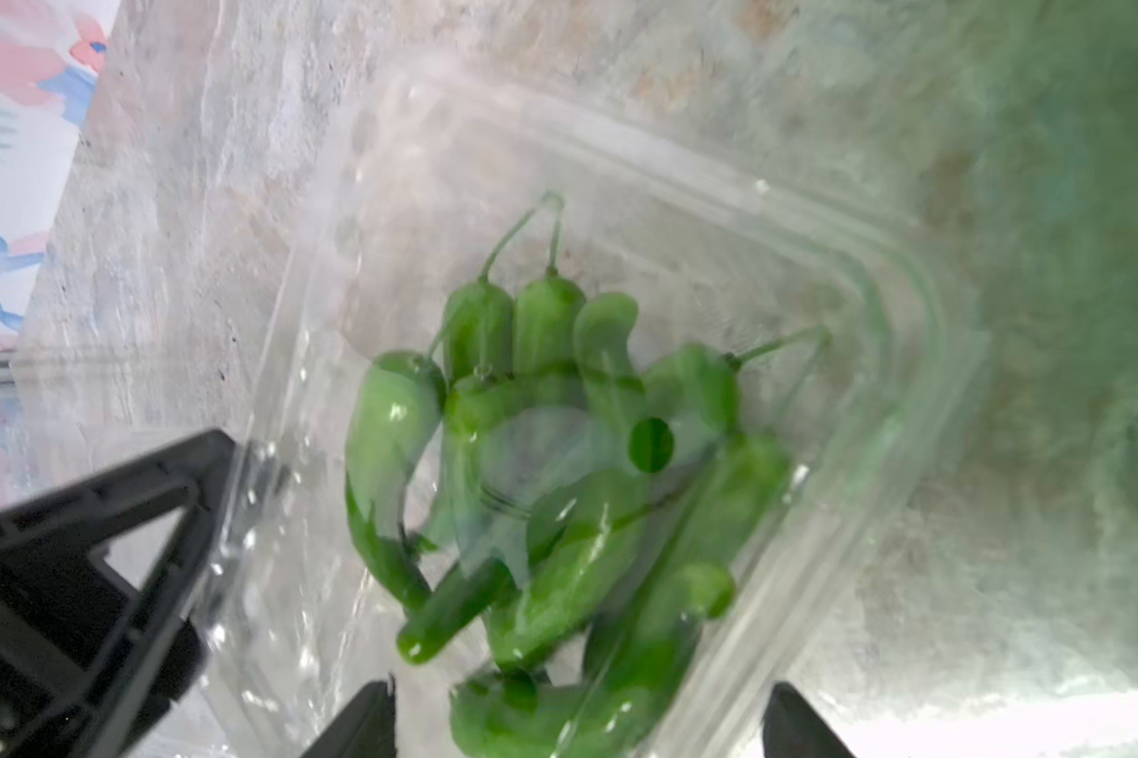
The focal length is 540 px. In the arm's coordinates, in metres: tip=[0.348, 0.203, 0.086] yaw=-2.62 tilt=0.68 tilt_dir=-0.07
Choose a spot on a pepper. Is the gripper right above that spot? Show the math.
Pepper: pixel (398, 410)
Spot straight below the gripper: (678, 630)
Gap right in the image ≈ -0.068 m
Gap up in the image ≈ 0.044 m
Image right, in the arm's axes = (cos(yaw), sin(yaw)) = (cos(-2.62), sin(-2.62)) = (-0.867, -0.498)
Image up, in the arm's axes = (-sin(yaw), cos(yaw)) = (0.498, -0.867)
Move = gap right · image right + gap up · image up = -0.068 · (-0.867, -0.498) + 0.044 · (0.498, -0.867) = (0.081, -0.004) m
Goal = tip + move = (0.348, 0.203) + (0.081, -0.004) = (0.429, 0.199) m
Length of the move = √(0.081² + (-0.004)²) = 0.081 m
Lined up (within 0.02 m)? 0.081 ≥ 0.02, so no
